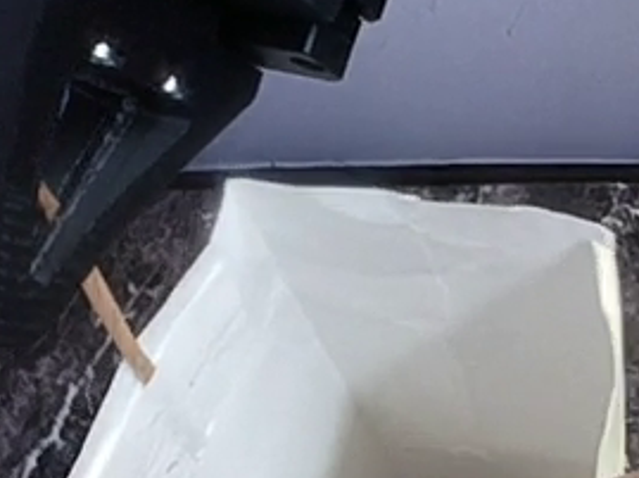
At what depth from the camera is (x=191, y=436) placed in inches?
9.29

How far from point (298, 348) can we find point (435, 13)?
0.473m

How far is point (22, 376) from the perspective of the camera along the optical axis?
70.2 cm

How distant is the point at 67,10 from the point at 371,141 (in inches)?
27.44

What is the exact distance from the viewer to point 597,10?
2.057 ft

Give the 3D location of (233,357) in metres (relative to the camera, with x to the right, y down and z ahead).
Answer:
(-0.027, 0.037, 0.252)

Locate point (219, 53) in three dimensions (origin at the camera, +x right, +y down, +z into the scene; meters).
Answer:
(-0.020, -0.037, 0.159)

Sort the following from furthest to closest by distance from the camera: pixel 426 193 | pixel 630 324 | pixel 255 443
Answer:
1. pixel 426 193
2. pixel 630 324
3. pixel 255 443

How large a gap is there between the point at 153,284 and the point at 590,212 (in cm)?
38.9

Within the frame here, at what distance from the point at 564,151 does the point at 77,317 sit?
48.3 cm

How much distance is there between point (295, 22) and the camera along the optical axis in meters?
0.153

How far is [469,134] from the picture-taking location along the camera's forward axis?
2.535ft

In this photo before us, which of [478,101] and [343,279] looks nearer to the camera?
[343,279]

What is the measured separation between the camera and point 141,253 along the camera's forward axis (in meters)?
0.763

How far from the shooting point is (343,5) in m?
0.156

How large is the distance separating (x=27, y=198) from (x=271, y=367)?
0.136m

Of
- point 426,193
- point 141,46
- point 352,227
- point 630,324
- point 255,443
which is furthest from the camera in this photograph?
point 426,193

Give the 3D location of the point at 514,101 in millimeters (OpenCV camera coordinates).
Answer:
(177, -127, 726)

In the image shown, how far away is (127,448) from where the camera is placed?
0.211 metres

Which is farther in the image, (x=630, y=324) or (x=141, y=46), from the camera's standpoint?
(x=630, y=324)

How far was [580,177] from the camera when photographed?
67.8 centimetres

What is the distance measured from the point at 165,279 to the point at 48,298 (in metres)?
0.579
